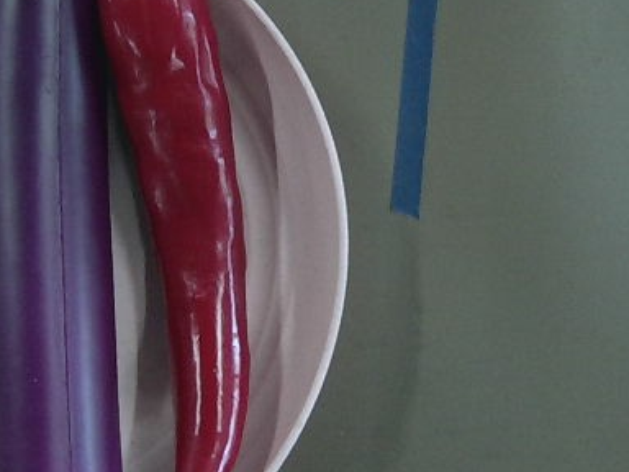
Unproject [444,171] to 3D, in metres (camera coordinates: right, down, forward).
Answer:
(0.045, -0.023, 0.266)

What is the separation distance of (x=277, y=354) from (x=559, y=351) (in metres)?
0.10

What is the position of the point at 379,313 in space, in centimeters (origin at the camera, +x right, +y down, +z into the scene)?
(2.2, 2.6, 26.2)

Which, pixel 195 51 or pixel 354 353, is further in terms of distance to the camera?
pixel 354 353

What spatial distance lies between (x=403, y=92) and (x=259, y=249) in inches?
2.97

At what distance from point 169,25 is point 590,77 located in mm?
149

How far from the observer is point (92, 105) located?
0.22 meters

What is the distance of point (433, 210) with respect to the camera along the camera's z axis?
265 mm

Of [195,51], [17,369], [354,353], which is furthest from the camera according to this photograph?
[354,353]

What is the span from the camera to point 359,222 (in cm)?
26.4

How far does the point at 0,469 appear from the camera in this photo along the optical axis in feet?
0.64

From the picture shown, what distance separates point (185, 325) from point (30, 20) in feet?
0.33

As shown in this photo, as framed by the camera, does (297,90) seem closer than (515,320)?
Yes

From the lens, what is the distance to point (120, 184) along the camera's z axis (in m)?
0.26

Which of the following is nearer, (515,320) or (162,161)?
(162,161)

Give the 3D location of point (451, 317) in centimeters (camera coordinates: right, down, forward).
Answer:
(4.7, 2.8, 26.2)

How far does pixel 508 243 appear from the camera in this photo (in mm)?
265

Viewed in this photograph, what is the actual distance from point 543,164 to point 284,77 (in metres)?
0.10

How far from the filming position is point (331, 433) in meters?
0.26

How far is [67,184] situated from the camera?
0.699 ft

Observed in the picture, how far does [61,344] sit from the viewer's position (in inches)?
7.98

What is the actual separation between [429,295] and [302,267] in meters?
0.05

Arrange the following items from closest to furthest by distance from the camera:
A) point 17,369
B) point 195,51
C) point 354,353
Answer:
point 17,369 → point 195,51 → point 354,353
